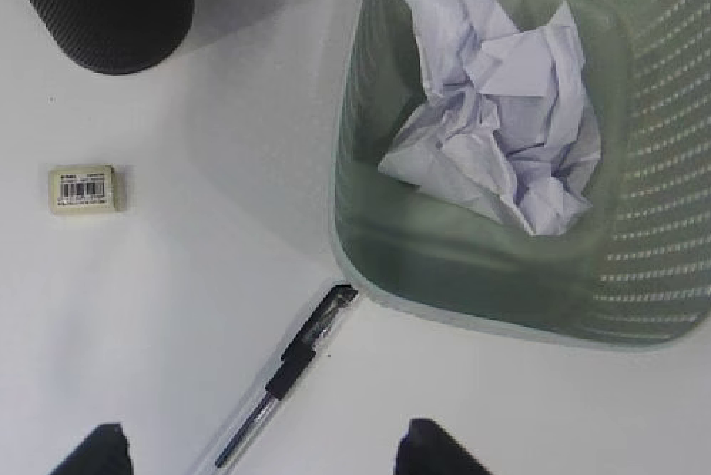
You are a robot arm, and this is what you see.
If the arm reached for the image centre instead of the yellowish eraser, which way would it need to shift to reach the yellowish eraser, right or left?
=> Left
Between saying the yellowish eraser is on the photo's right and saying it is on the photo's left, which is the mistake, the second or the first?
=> The first
